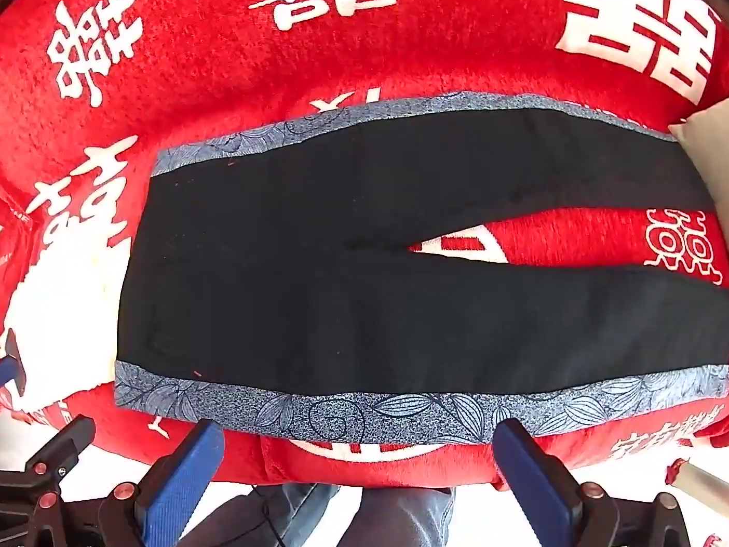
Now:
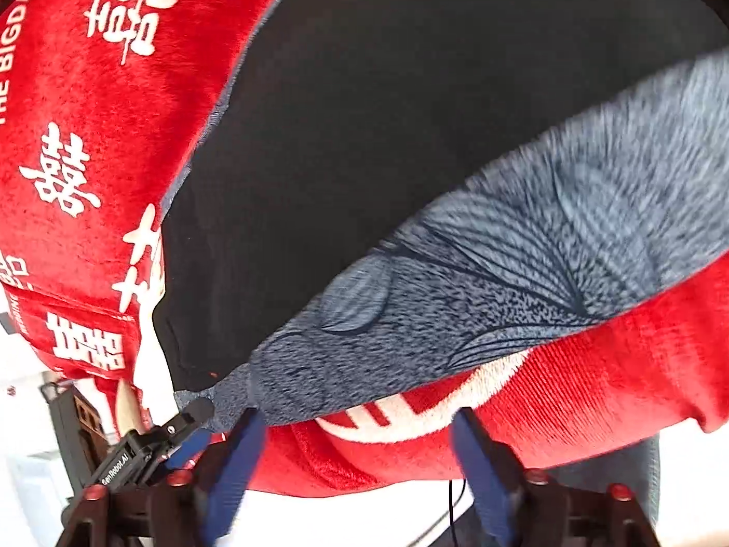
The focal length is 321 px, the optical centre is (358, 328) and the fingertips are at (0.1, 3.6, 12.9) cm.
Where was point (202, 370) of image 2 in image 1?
[185, 363]
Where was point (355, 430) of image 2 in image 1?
[329, 450]
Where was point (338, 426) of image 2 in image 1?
[316, 446]
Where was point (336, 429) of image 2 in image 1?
[312, 447]
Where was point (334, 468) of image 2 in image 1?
[278, 467]
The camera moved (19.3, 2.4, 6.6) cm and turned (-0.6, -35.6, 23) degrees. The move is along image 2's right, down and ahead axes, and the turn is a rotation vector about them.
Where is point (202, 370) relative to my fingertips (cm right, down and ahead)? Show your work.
Same point in image 1: (185, 363)
Lens distortion: large, but it has little effect on this depth
With the camera's turn undone = (185, 363) rotated by (0.6, 35.6, -23) degrees = (418, 376)
Parallax in x = 418 - 202 = 216 px
Pixels from centre = 418 - 358 = 60 px
Depth = (focal length * move right - pixels from centre * move ahead) / parallax = (321 * 19.3 - 60 * 6.6) / 216 = (6195.3 - 396) / 216 = 5799.3 / 216 = 26.8 cm
Right of the camera ≈ -14.3 cm
Down from the camera ≈ 3.9 cm
Offset = (right, down, depth) - fingertips = (-14.3, 3.9, 26.8) - (0.1, 3.6, 12.9) = (-14.4, 0.3, 13.9) cm
If I closed now, would that point be between the fingertips? no
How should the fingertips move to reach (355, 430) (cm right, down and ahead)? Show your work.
Same point in image 1: (329, 450)
Lens distortion: small
With the camera's turn undone = (329, 450) rotated by (0.6, 35.6, -23) degrees = (606, 427)
Parallax in x = 606 - 355 = 251 px
Pixels from centre = 606 - 358 = 248 px
Depth = (focal length * move right - pixels from centre * move ahead) / parallax = (321 * 19.3 - 248 * 6.6) / 251 = (6195.3 - 1636.8) / 251 = 4558.5 / 251 = 18.2 cm
Right of the camera ≈ -0.2 cm
Down from the camera ≈ 6.0 cm
Offset = (right, down, depth) - fingertips = (-0.2, 6.0, 18.2) - (0.1, 3.6, 12.9) = (-0.3, 2.4, 5.3) cm
If I closed now, would that point be between the fingertips? no
